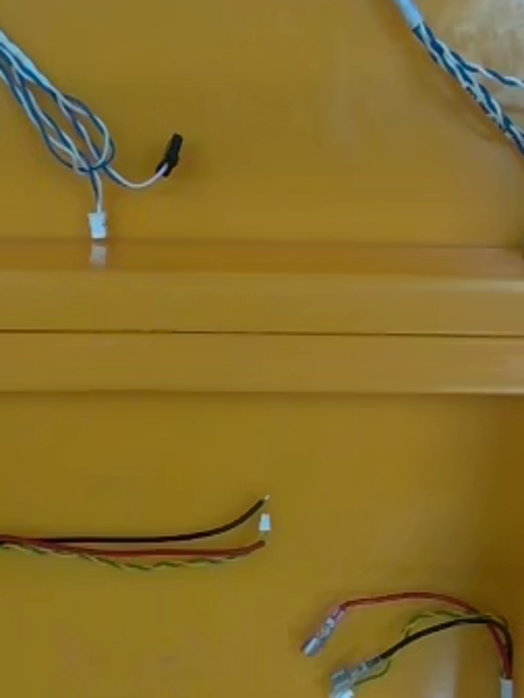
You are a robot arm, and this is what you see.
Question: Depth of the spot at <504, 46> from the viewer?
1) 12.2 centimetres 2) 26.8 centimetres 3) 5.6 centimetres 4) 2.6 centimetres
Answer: 2

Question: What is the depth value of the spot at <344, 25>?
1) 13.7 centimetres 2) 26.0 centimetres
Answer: 2

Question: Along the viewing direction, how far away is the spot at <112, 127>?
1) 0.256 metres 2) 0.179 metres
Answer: 1

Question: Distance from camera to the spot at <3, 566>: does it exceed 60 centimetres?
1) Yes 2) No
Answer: 2

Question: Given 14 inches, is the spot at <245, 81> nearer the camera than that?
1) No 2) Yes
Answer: 2

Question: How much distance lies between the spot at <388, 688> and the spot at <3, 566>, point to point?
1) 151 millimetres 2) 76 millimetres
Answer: 1

